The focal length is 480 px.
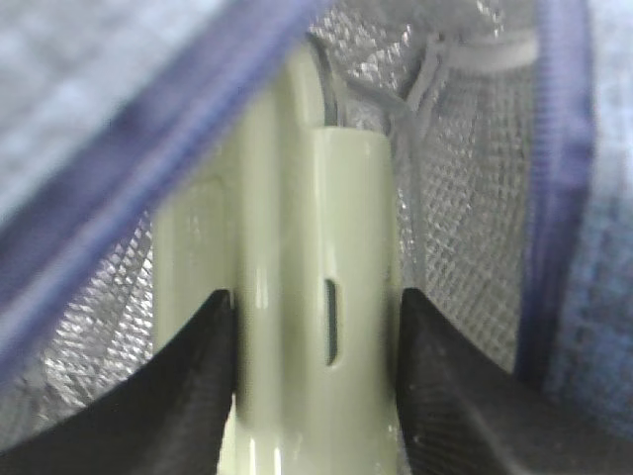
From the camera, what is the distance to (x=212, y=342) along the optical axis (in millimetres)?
90

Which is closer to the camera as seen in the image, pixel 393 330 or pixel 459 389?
pixel 459 389

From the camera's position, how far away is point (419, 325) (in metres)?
0.097

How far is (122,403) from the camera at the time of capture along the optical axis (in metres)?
0.072

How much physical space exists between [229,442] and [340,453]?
2.5 centimetres

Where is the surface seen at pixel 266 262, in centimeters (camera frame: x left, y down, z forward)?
(1.1, 0.9, 10.0)

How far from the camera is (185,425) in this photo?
70mm

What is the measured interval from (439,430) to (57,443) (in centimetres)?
5.6

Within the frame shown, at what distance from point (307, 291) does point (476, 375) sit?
0.034m

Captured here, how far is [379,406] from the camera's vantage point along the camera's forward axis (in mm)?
101

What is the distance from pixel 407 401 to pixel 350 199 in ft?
0.144

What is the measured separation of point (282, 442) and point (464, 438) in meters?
0.045

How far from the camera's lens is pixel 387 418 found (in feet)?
0.340

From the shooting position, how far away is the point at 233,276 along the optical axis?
0.358 feet

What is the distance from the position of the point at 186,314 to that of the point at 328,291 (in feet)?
0.208

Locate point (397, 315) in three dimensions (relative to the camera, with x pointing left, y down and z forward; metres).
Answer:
(-0.017, 0.021, 0.107)

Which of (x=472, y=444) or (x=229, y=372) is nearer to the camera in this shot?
(x=472, y=444)

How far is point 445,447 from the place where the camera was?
0.253 feet

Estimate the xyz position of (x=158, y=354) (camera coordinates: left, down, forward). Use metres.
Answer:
(0.028, 0.024, 0.086)

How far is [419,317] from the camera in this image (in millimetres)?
99

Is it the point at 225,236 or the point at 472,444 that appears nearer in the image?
the point at 472,444
